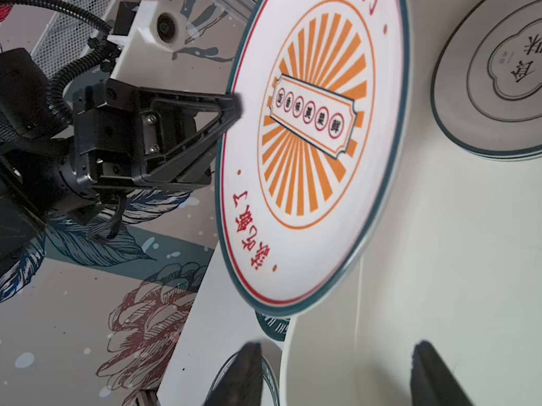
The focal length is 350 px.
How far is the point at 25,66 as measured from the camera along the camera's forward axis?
29.9 cm

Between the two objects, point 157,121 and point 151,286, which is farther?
point 151,286

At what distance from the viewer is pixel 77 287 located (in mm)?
696

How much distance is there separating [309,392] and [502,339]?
0.155 meters

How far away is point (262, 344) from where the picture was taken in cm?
49.0

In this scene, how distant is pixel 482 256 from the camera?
10.54 inches

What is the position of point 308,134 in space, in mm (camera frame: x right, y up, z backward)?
(20, 33, -175)

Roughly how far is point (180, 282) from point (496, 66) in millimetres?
673

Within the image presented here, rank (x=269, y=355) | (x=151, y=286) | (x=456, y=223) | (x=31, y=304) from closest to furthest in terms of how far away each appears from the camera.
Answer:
(x=456, y=223) < (x=269, y=355) < (x=31, y=304) < (x=151, y=286)

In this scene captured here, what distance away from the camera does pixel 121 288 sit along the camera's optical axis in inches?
28.58

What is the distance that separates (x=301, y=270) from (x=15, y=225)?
25.5cm

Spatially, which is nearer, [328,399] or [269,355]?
[328,399]

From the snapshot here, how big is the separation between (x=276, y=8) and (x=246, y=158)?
9.1cm

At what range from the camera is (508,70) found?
10.76 inches

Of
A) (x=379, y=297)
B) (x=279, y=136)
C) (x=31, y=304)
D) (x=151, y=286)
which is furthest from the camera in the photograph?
(x=151, y=286)

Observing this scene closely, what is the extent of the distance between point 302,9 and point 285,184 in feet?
0.302

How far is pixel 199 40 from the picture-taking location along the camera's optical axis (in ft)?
2.319

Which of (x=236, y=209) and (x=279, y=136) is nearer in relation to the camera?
(x=279, y=136)

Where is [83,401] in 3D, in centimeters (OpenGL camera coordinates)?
(-31.6, -31.9, -73.2)

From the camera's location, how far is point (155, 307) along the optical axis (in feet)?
2.489

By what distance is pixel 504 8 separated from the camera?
289 millimetres

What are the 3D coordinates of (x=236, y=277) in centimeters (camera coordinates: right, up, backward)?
(-1.7, -3.7, -20.5)

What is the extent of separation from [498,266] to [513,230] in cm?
2.9
